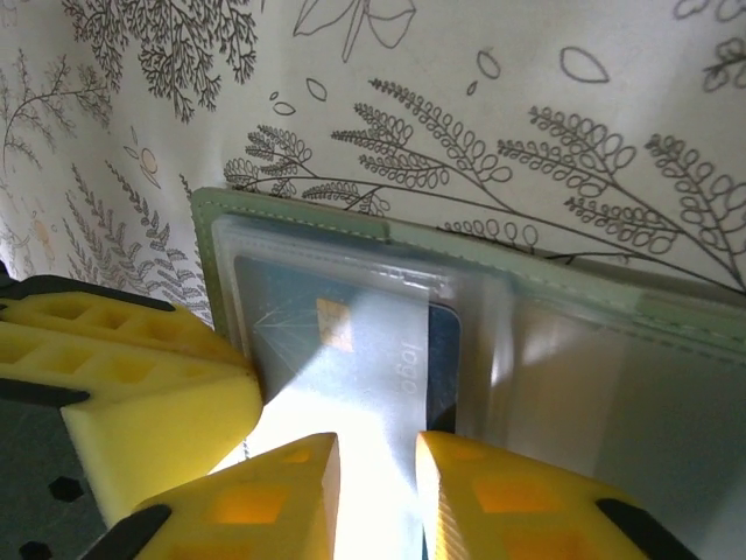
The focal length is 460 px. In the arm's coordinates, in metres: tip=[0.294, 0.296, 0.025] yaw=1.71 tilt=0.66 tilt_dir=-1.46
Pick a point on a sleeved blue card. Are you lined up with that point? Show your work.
Sleeved blue card: pixel (443, 344)
Going straight down, the gripper lands at: (409, 426)
Error right in the picture ≈ 0.008 m
Error up in the picture ≈ 0.023 m
Picture right, in the arm's axes = (cos(yaw), sin(yaw)) = (cos(1.71), sin(1.71)) = (-0.139, 0.990)
Picture up, in the arm's axes = (-sin(yaw), cos(yaw)) = (-0.990, -0.139)
Move = error right × picture right + error up × picture up = 0.008 × (-0.139, 0.990) + 0.023 × (-0.990, -0.139) = (-0.024, 0.005) m
Goal = tip + move = (0.294, 0.296) + (-0.024, 0.005) = (0.270, 0.301) m
Distance to move = √((-0.024)² + 0.005²) = 0.025 m
Lined up (within 0.02 m)? 0.025 ≥ 0.02, so no
